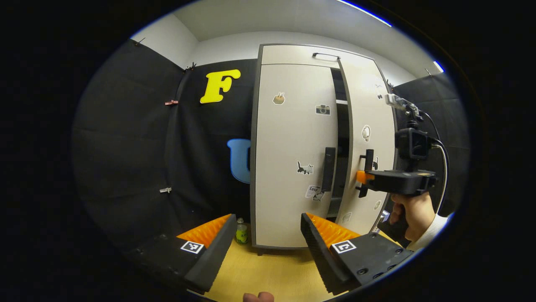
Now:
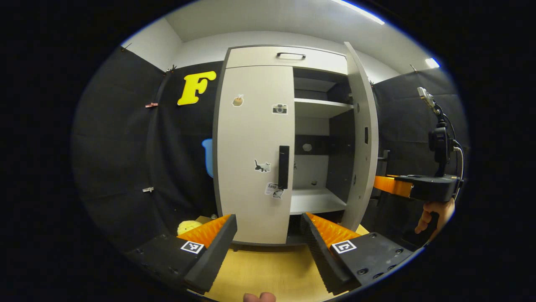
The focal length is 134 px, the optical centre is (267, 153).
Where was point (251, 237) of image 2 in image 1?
[280, 241]
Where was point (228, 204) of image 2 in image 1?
[262, 207]
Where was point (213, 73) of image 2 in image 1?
[238, 71]
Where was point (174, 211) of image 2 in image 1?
[191, 213]
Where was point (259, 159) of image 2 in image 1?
[302, 161]
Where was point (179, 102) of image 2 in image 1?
[202, 100]
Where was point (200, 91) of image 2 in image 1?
[224, 89]
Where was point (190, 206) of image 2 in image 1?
[210, 208]
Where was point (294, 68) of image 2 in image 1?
[331, 69]
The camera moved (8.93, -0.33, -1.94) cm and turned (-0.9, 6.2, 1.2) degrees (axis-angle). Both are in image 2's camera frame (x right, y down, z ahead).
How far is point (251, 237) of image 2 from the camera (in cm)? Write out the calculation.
Same point in image 1: (280, 241)
Lens distortion: too large to triangulate
Depth by eye ≈ 47.5 cm
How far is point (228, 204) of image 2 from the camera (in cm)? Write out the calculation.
Same point in image 1: (262, 207)
Lens distortion: too large to triangulate
Depth by eye ≈ 45.1 cm
